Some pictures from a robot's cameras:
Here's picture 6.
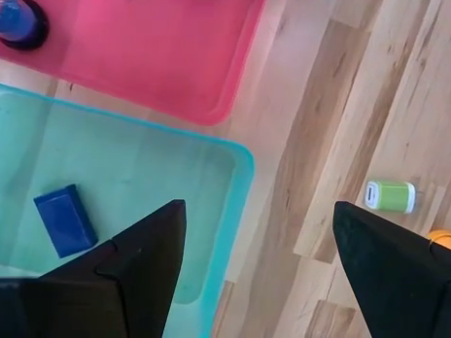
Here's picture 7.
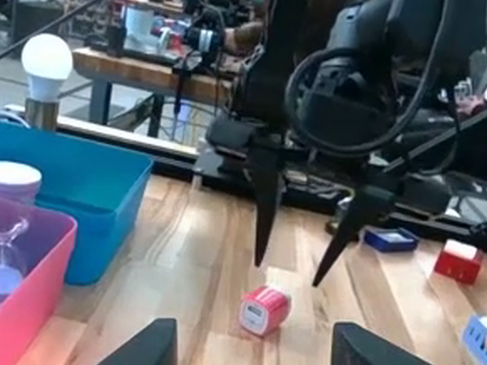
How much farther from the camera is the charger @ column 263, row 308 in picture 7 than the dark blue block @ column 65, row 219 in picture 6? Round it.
12 centimetres
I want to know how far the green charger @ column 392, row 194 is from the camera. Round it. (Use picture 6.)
30 centimetres
